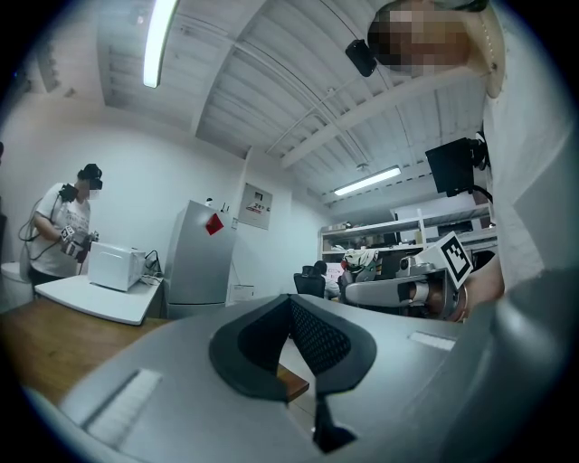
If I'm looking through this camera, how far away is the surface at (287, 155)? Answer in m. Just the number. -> 2.232
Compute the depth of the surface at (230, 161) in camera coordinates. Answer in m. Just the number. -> 1.961
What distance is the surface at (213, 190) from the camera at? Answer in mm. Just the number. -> 1742
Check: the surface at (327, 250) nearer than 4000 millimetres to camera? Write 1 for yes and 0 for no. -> 1
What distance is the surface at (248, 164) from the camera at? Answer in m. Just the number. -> 1.934
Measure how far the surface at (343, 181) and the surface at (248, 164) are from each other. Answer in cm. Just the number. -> 204.7
